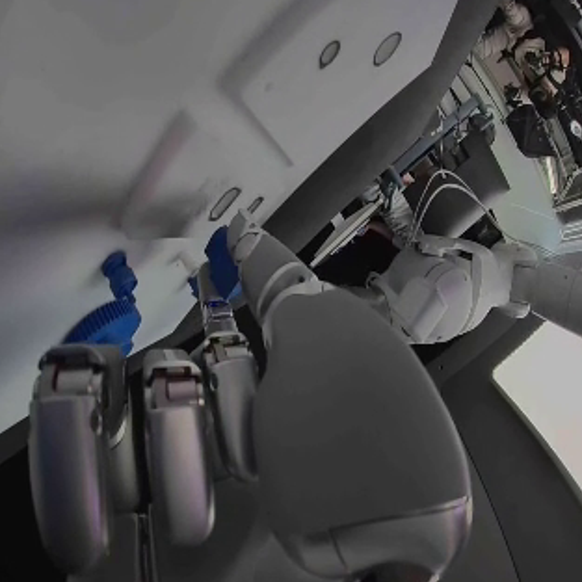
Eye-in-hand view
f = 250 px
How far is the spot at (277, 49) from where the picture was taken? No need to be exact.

That's 0.08 m.

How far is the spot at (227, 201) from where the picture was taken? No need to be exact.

That's 0.15 m.

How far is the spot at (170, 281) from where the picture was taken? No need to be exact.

That's 0.19 m.

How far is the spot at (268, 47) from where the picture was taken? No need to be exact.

That's 0.08 m.

